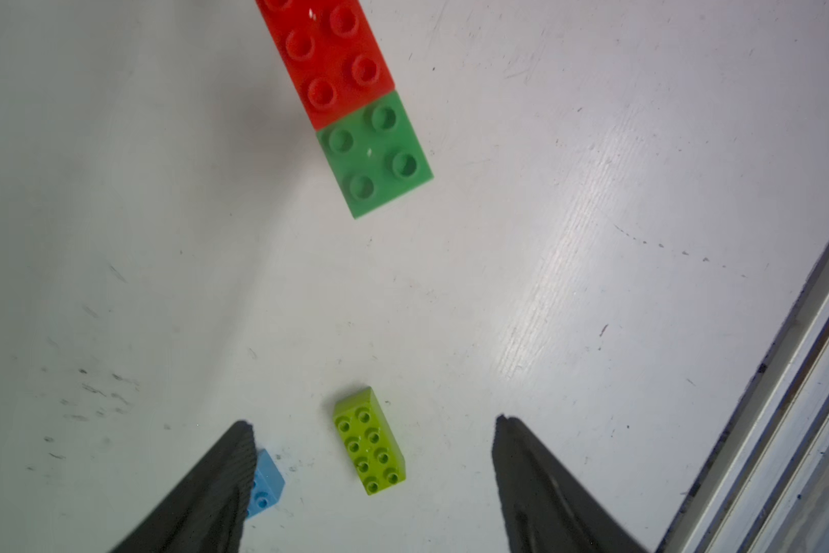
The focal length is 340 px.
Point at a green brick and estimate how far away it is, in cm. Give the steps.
Position in the image: (361, 426)
Endpoints: (347, 452), (391, 431)
Apparent size = √((391 - 347)² + (452 - 431)²) = 49 px
True size ≈ 3.4 cm
Depth = focal length · true size / apparent size = 340 · 3.4 / 49 = 23.6 cm
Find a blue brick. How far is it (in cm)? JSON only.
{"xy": [267, 492], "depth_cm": 25.6}
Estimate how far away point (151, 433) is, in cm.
27.6
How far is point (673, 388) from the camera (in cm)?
26.0
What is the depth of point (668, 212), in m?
0.249
